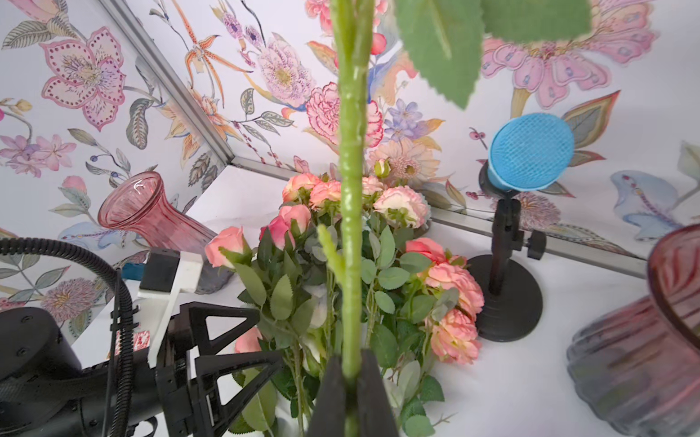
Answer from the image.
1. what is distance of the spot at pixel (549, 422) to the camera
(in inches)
13.3 in
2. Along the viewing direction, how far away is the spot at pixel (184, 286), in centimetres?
27.2 cm
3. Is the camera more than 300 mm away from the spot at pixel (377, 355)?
yes
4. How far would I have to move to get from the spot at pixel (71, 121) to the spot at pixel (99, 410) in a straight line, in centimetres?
56.2 cm
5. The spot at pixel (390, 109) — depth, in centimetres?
43.2 cm
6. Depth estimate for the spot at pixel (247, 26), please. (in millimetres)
446 mm
